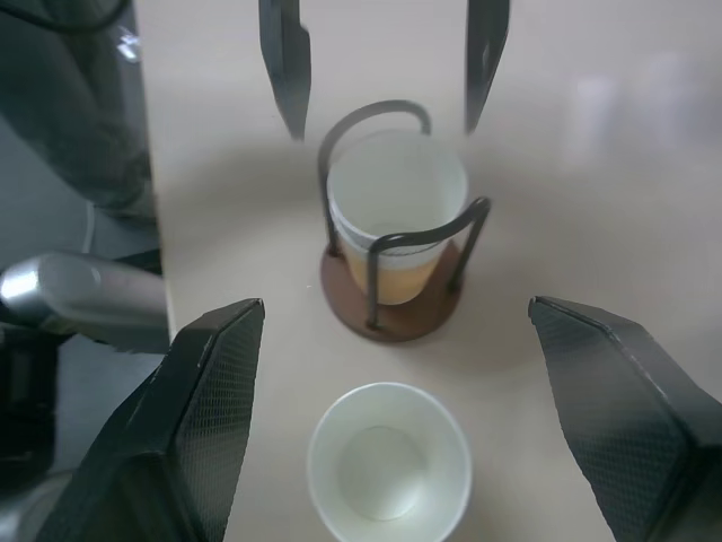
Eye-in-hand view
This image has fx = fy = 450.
**How far away does the holder seen at <389, 317> sit from the point where this was shot, in centimeters? Answer in JSON.**
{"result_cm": 31.3}

**Give the depth of pixel <378, 433> relative to the camera. Measure in centimeters. Answer in JSON.**
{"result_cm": 28.8}

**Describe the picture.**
A robot gripper's dark fingers are over a pale table with a white cup and another cup in a wire holder with a round brown base.

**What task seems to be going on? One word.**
Sorting

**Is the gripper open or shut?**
The gripper is open.

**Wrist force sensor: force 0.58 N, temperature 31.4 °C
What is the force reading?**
The force reading is 0.58 N.

